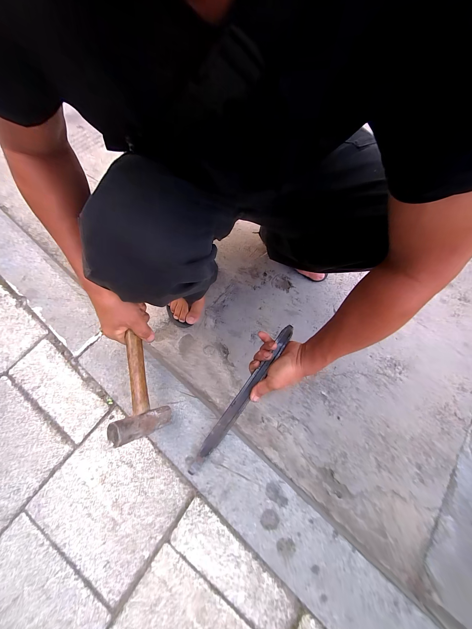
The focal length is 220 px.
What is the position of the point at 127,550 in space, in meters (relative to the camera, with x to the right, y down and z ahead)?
(-0.199, 0.431, 0.401)

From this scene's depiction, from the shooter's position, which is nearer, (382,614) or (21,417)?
(382,614)

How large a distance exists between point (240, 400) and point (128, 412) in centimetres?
24.5

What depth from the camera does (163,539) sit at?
0.407m

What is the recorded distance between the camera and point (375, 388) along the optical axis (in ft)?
1.993

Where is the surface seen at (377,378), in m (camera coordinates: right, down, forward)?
(0.397, 0.181, 0.619)

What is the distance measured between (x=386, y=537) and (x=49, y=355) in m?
0.895

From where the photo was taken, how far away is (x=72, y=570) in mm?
390

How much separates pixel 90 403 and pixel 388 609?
66.2cm

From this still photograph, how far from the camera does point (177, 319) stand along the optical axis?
63.2 cm

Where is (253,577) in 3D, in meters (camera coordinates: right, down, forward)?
(0.032, 0.466, 0.388)

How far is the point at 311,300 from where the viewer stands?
683mm

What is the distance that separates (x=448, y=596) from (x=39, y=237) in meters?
1.395

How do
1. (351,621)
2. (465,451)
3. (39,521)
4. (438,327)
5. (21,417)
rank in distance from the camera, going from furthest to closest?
1. (438,327)
2. (465,451)
3. (21,417)
4. (39,521)
5. (351,621)

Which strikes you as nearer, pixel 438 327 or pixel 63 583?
pixel 63 583

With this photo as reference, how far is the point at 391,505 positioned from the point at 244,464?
15.72 inches

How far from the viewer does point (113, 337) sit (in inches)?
16.69

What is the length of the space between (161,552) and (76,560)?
0.490 feet

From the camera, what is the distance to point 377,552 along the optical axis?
0.495 m

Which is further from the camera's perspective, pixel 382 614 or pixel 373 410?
pixel 373 410

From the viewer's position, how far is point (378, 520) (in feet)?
1.699

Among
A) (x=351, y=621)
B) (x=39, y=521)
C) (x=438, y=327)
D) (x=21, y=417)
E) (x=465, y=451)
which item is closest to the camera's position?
(x=351, y=621)

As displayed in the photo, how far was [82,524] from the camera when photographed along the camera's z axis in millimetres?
411
